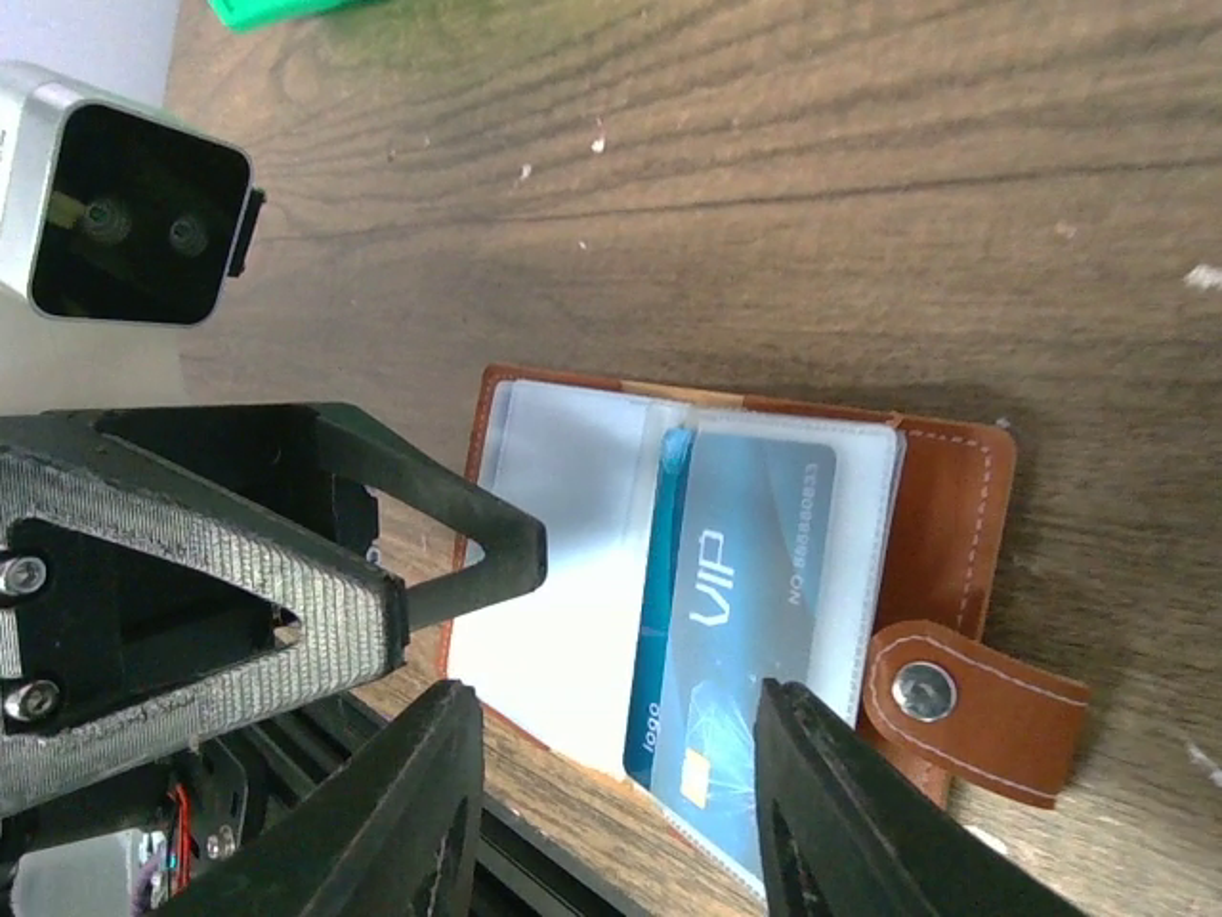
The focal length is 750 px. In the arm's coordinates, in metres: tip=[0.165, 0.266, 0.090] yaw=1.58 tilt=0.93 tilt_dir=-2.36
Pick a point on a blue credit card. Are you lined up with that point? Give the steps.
Blue credit card: pixel (757, 574)
Going straight down, the gripper lands at: (832, 686)
Gap right in the image ≈ -0.017 m
Gap up in the image ≈ 0.021 m
Image right, in the arm's axes = (cos(yaw), sin(yaw)) = (cos(1.58), sin(1.58)) = (-0.009, 1.000)
Image up, in the arm's axes = (-sin(yaw), cos(yaw)) = (-1.000, -0.009)
Move = gap right · image right + gap up · image up = -0.017 · (-0.009, 1.000) + 0.021 · (-1.000, -0.009) = (-0.021, -0.017) m
Goal = tip + move = (0.165, 0.266) + (-0.021, -0.017) = (0.144, 0.249) m
Length of the move = √((-0.021)² + (-0.017)²) = 0.027 m
Lined up (within 0.02 m)? 0.027 ≥ 0.02, so no
